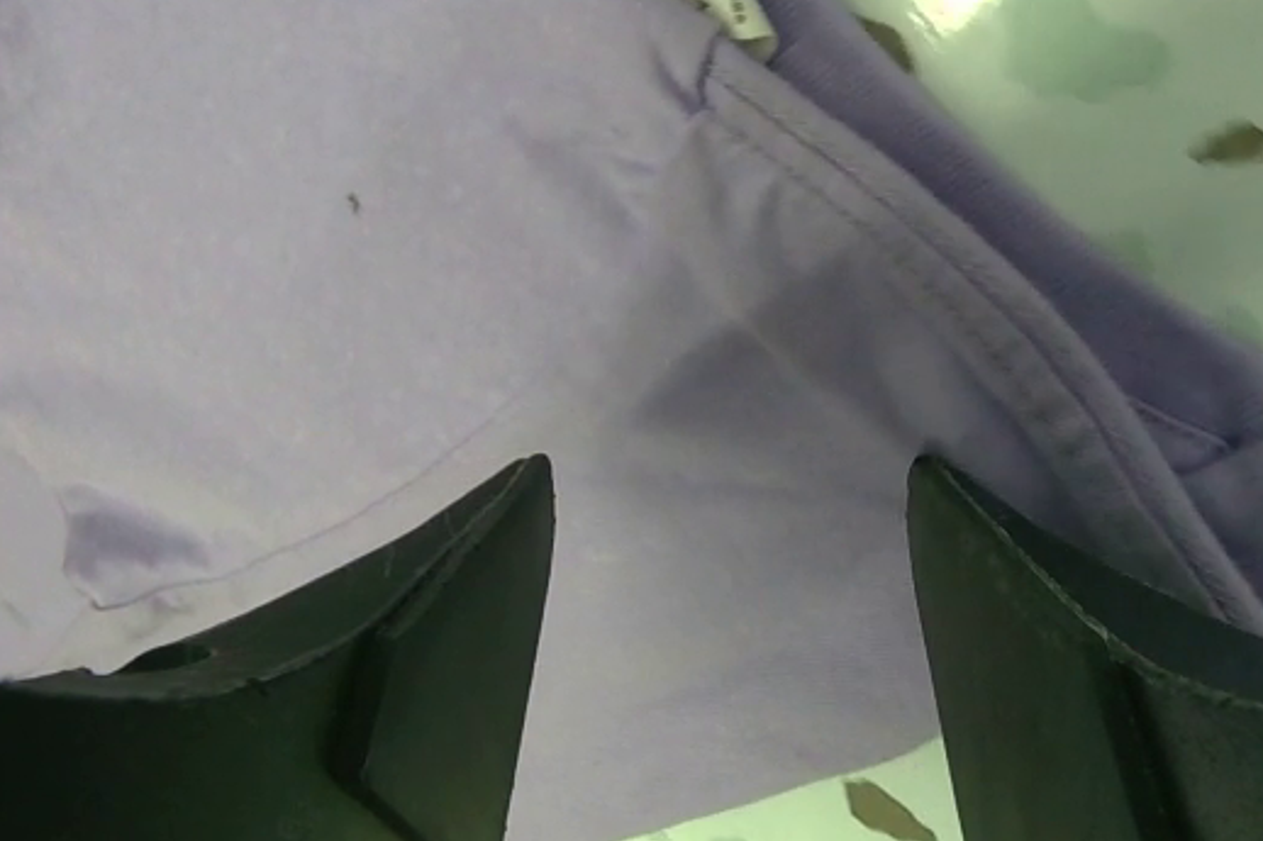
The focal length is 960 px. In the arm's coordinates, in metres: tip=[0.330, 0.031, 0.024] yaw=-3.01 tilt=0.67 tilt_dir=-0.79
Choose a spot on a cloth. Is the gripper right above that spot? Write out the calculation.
Cloth: at (354, 201)
Spot straight below the gripper: (762, 453)
Gap right in the image ≈ -0.082 m
Gap up in the image ≈ 0.036 m
Image right, in the arm's axes = (cos(yaw), sin(yaw)) = (cos(-3.01), sin(-3.01)) = (-0.991, -0.131)
Image up, in the arm's axes = (-sin(yaw), cos(yaw)) = (0.131, -0.991)
Move = gap right × image right + gap up × image up = -0.082 × (-0.991, -0.131) + 0.036 × (0.131, -0.991) = (0.086, -0.025) m
Goal = tip + move = (0.330, 0.031) + (0.086, -0.025) = (0.416, 0.006) m
Distance to move = √(0.086² + (-0.025)²) = 0.090 m
Lined up (within 0.02 m)? 0.090 ≥ 0.02, so no
